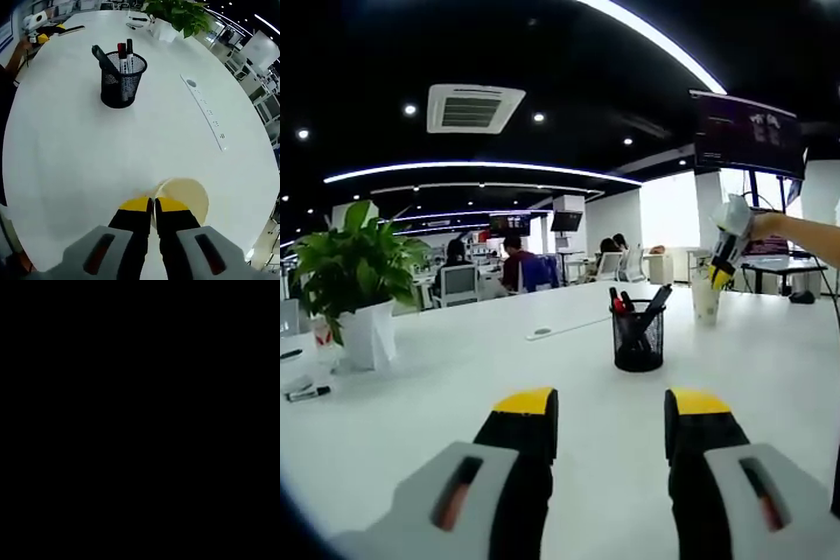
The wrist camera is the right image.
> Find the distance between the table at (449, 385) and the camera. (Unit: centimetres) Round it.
35 centimetres
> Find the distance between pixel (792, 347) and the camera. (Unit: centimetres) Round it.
28 centimetres
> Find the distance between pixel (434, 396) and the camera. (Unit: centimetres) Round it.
31 centimetres
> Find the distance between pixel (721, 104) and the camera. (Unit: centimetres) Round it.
66 centimetres
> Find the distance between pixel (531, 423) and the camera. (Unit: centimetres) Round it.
8 centimetres
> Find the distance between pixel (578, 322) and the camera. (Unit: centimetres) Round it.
64 centimetres
